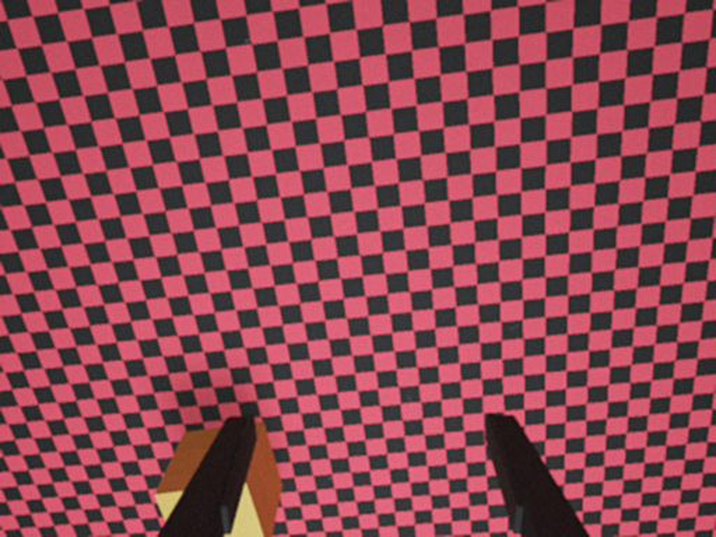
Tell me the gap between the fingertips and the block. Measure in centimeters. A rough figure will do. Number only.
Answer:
15
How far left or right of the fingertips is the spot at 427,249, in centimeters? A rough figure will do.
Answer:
right: 3
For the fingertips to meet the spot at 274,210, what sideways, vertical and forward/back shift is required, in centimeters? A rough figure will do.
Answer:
left: 5, then up: 4, then forward: 13
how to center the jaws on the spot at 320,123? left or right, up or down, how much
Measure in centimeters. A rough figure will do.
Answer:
left: 2, then up: 8
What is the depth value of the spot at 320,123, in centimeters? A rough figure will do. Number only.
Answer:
27
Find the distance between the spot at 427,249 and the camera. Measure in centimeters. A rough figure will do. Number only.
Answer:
29
